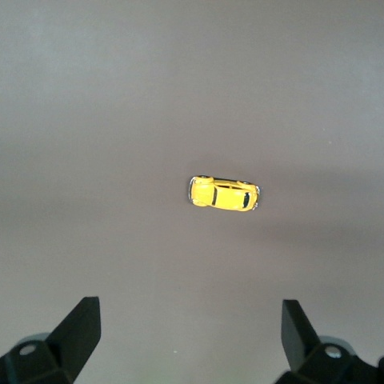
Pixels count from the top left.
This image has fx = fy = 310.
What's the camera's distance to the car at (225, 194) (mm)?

around 474 millimeters

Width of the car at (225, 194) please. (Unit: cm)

around 4.8 centimeters

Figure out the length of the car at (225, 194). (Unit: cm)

around 11.1 centimeters

